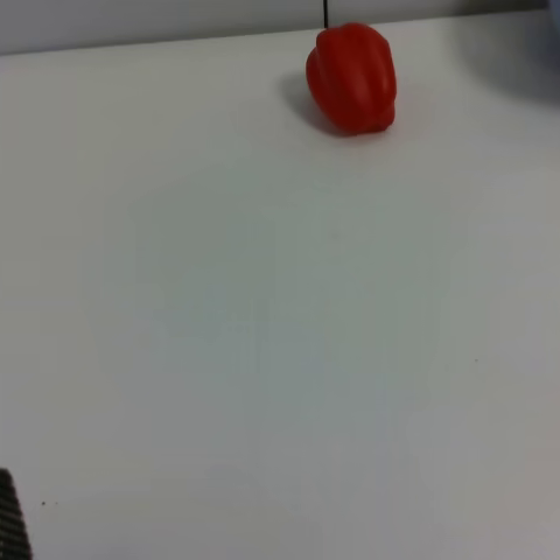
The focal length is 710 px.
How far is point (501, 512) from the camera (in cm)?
35.3
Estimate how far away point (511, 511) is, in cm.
35.3
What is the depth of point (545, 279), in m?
0.453
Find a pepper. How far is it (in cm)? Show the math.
Pixel: (351, 78)
Opposite edges: (343, 26), (359, 134)
Size in the image = √((359 - 343)² + (134 - 26)²) = 109 px
Real size ≈ 8.3 cm
Distance = focal length · real size / size in the image = 710 · 8.3 / 109 = 54.1 cm
